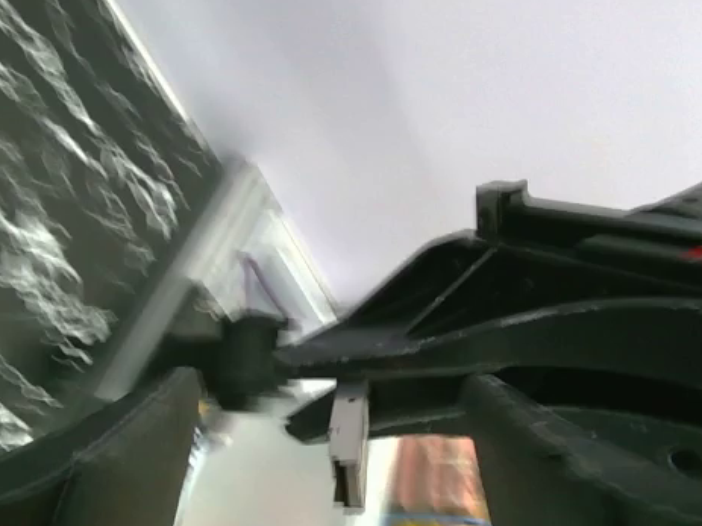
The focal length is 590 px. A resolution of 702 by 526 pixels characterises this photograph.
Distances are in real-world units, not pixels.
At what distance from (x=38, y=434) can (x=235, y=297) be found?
0.962ft

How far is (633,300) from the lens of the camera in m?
0.155

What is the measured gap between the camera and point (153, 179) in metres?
0.613

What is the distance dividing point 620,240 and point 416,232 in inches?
24.89

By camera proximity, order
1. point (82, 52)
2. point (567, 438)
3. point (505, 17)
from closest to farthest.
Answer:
1. point (567, 438)
2. point (82, 52)
3. point (505, 17)

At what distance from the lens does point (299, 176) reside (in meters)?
0.785

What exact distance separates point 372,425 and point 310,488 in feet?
2.165

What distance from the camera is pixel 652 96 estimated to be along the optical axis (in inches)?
24.35

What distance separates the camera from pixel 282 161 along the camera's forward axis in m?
0.772

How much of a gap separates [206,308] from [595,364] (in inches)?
21.00

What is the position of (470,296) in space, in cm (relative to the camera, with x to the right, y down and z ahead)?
(3.9, 1.1, 19.4)

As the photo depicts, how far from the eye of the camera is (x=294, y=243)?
2.799ft

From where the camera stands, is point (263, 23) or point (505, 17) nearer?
point (505, 17)

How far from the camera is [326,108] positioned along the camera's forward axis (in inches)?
27.81

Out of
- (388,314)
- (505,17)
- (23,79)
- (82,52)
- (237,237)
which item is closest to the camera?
(388,314)

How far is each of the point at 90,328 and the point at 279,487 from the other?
0.338 metres

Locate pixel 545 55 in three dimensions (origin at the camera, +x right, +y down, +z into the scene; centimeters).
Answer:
(19.5, -20.8, 61.3)

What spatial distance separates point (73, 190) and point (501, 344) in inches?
18.19

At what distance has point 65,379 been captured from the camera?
477mm

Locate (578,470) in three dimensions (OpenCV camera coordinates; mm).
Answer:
(33, 30, 83)

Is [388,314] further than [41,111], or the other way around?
[41,111]

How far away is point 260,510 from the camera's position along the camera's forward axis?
67.7 centimetres

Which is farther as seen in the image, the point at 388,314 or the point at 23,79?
the point at 23,79
